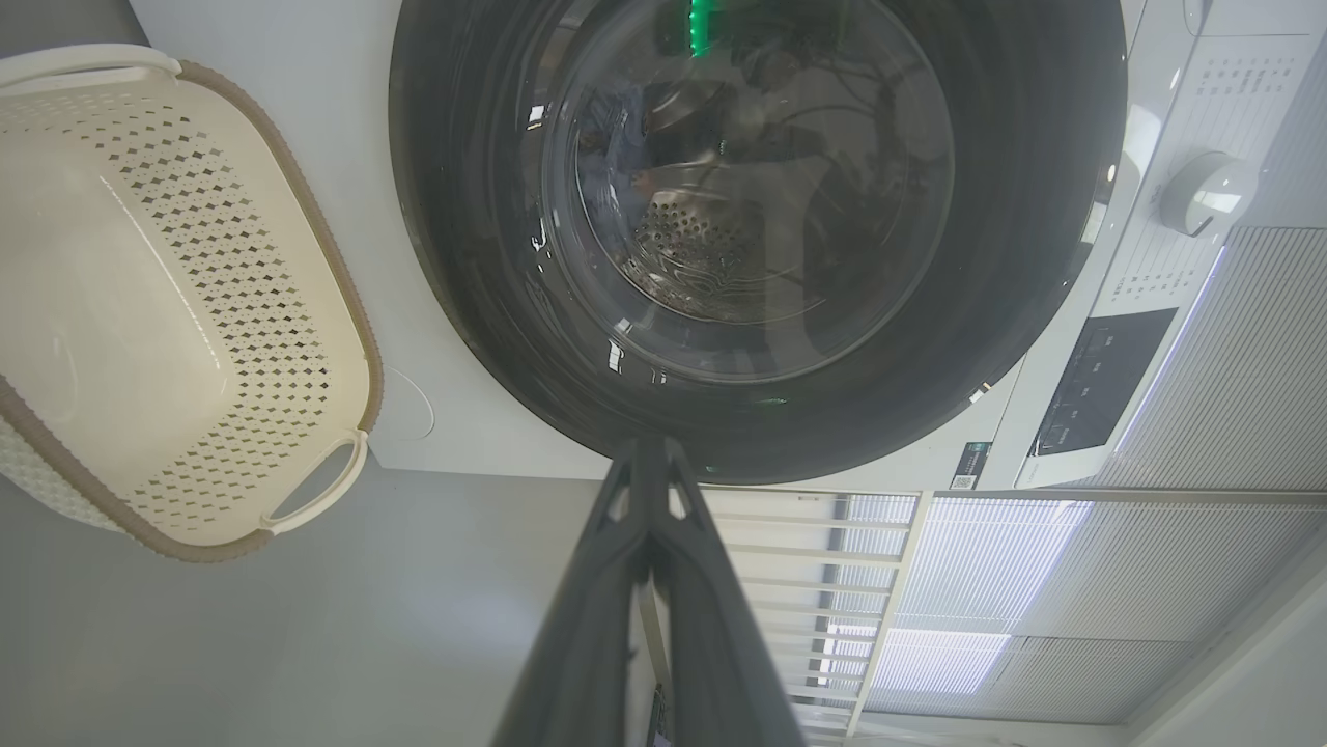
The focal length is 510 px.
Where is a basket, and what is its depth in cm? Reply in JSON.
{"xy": [191, 366], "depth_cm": 41.9}
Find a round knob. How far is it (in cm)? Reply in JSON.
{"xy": [1214, 185], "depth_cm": 30.3}
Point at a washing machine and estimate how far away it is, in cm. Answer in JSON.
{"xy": [803, 234], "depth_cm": 39.9}
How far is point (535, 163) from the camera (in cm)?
35.4
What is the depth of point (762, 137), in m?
0.37
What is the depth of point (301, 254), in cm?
39.8
